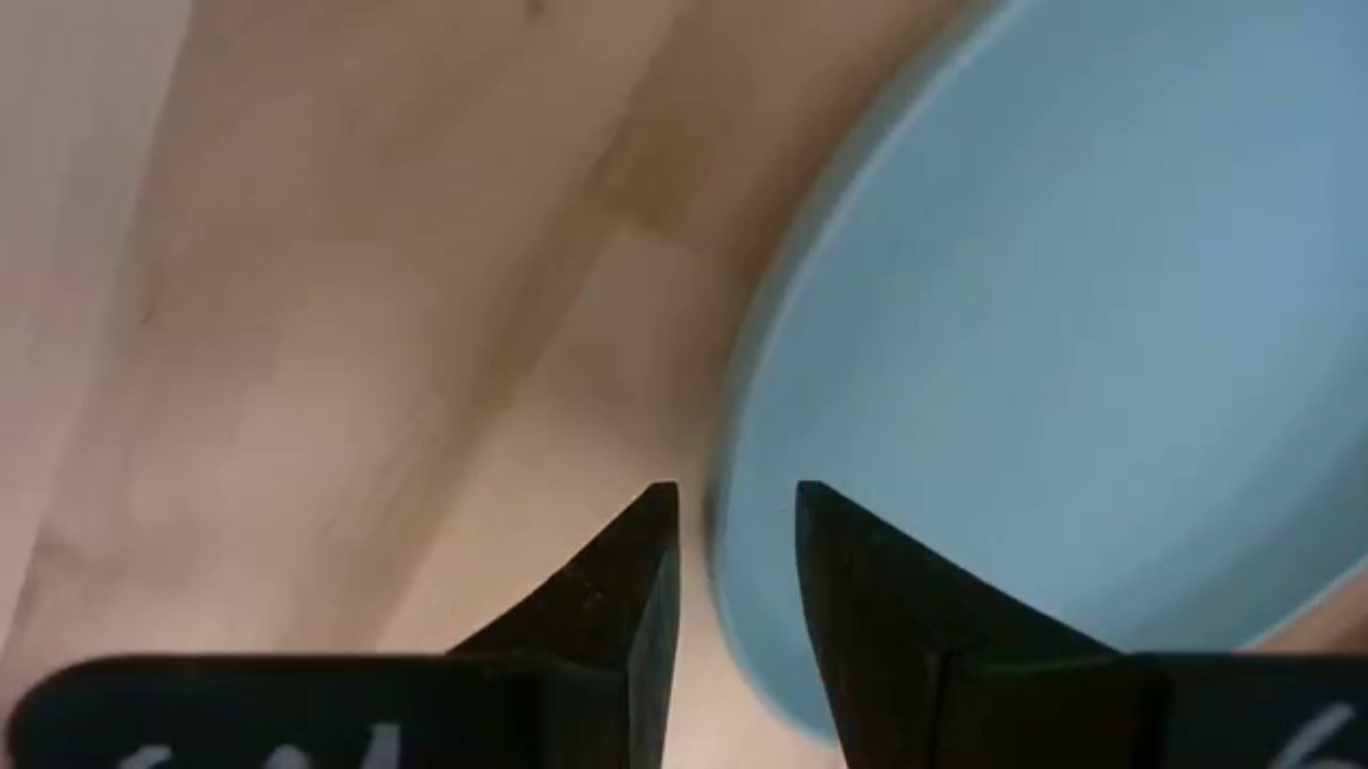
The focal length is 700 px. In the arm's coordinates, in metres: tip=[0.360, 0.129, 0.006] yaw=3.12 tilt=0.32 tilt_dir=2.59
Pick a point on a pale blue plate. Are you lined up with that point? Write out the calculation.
Pale blue plate: at (1052, 362)
Going straight down, the gripper lands at: (715, 445)
Error right in the image ≈ 0.070 m
Error up in the image ≈ 0.008 m
Image right, in the arm's axes = (cos(yaw), sin(yaw)) = (cos(3.12), sin(3.12)) = (-1.000, 0.022)
Image up, in the arm's axes = (-sin(yaw), cos(yaw)) = (-0.022, -1.000)
Move = error right · image right + error up · image up = 0.070 · (-1.000, 0.022) + 0.008 · (-0.022, -1.000) = (-0.070, -0.006) m
New position = tip + move = (0.360, 0.129) + (-0.070, -0.006) = (0.290, 0.123) m
Distance to move = √((-0.070)² + (-0.006)²) = 0.070 m
Lined up (within 0.02 m)? 0.070 ≥ 0.02, so no
